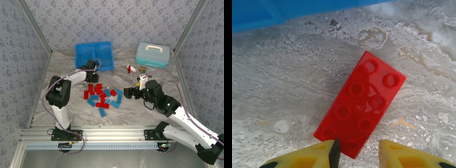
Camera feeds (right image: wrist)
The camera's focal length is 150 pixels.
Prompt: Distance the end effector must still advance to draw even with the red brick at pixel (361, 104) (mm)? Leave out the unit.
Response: 10

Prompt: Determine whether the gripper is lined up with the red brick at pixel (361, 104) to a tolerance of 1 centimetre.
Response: No

